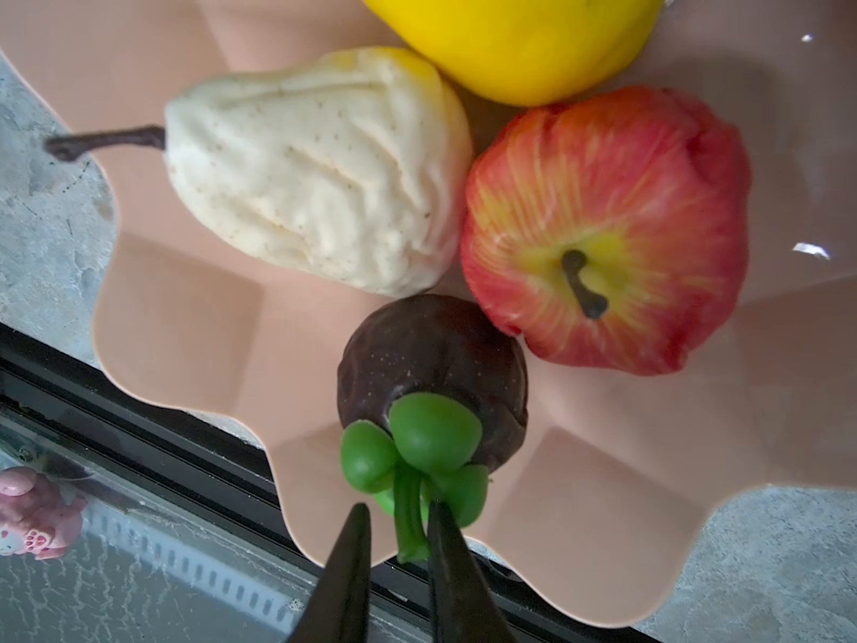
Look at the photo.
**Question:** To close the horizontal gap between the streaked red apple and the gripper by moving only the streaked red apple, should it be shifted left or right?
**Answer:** Left

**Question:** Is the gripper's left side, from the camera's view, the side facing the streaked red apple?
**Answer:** No

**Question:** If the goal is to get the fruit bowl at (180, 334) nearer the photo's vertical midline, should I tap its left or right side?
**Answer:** Left

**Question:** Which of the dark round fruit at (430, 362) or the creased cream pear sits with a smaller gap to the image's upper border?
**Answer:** The creased cream pear

